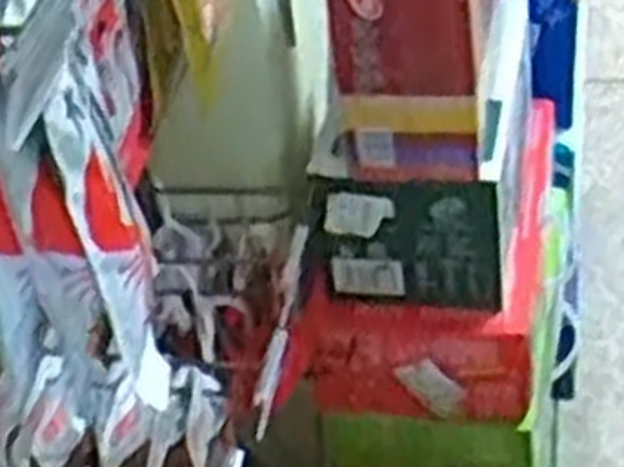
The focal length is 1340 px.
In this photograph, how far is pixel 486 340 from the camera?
118.0cm

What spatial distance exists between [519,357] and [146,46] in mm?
495

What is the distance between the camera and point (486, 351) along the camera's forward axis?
1182mm

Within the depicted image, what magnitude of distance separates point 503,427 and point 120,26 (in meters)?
0.593

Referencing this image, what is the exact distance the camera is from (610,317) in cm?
205.4

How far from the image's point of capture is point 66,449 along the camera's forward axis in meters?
0.918

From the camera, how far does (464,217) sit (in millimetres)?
1119

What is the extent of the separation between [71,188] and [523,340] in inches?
24.99

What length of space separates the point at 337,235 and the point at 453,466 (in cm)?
30.1

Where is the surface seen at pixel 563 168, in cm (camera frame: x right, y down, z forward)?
(28.2, -7.4, 149.9)

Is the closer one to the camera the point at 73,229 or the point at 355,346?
the point at 73,229

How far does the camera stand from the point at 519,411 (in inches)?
48.02

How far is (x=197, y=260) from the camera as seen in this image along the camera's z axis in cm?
98.3

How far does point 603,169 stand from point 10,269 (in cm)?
172.2

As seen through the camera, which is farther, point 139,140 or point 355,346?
point 355,346

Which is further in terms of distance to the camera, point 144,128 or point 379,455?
point 379,455

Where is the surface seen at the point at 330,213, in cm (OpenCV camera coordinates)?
(1.5, -1.7, 112.0)

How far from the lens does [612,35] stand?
2.719m

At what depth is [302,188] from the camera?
1099 mm

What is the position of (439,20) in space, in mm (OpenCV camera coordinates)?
(94, -157, 980)

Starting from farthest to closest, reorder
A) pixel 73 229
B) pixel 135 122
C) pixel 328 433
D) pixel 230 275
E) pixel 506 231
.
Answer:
pixel 328 433 → pixel 506 231 → pixel 230 275 → pixel 135 122 → pixel 73 229

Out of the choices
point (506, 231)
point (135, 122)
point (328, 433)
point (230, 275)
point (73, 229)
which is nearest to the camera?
point (73, 229)

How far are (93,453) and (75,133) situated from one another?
342mm
